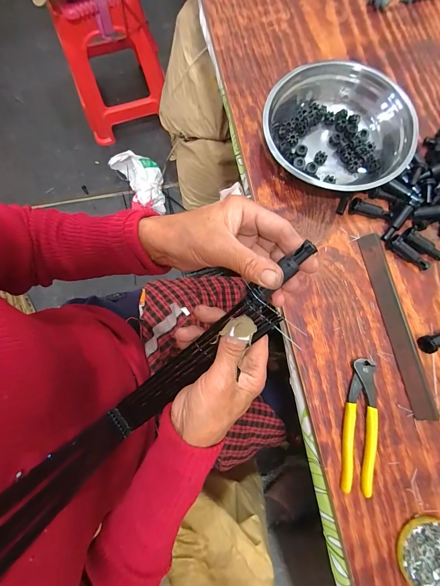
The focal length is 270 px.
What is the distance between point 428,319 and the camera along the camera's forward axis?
0.406 metres

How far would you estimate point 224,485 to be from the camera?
0.687 meters

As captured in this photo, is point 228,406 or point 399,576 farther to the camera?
point 399,576

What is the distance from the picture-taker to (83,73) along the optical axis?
41.84 inches

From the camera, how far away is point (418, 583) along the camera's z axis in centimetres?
33.0

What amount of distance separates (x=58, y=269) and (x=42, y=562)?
273 mm

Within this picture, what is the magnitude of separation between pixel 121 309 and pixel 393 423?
1.581 feet

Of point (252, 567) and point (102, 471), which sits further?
point (252, 567)

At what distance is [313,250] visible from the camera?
0.732 feet

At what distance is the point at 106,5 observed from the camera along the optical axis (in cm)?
86.6

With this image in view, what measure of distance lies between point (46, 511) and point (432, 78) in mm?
816

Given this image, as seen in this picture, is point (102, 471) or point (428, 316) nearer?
point (102, 471)

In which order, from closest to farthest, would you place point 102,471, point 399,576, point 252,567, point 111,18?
point 102,471
point 399,576
point 252,567
point 111,18

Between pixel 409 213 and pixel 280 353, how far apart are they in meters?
0.780

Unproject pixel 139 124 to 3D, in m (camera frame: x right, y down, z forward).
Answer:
(-0.381, -0.799, 1.304)

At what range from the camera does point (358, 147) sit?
449 millimetres

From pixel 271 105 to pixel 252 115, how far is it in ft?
0.182

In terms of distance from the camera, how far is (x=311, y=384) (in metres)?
0.382

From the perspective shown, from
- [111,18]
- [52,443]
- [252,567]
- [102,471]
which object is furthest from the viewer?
[111,18]

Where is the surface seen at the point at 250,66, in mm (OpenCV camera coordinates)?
(55, -412, 500)

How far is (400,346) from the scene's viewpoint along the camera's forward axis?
38.7cm

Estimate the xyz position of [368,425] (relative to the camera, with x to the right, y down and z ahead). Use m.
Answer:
(0.197, 0.176, 0.364)

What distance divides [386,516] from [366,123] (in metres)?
0.582
